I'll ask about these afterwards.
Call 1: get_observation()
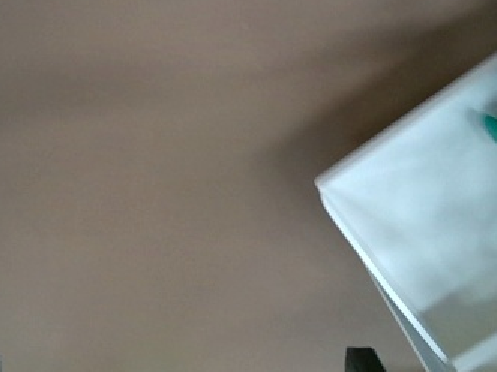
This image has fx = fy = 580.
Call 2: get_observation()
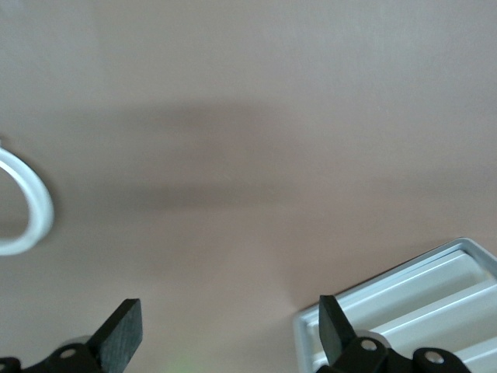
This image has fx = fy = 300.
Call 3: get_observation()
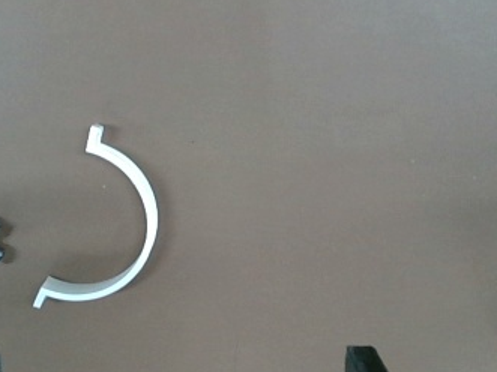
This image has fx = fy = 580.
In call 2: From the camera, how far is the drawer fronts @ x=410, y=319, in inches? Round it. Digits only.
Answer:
15
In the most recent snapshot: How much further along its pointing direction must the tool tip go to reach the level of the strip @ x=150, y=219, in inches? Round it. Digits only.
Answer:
16
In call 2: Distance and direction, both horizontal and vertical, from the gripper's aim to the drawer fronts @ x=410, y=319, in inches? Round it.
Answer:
8 right, then 5 down
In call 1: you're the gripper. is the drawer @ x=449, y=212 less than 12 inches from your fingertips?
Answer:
no
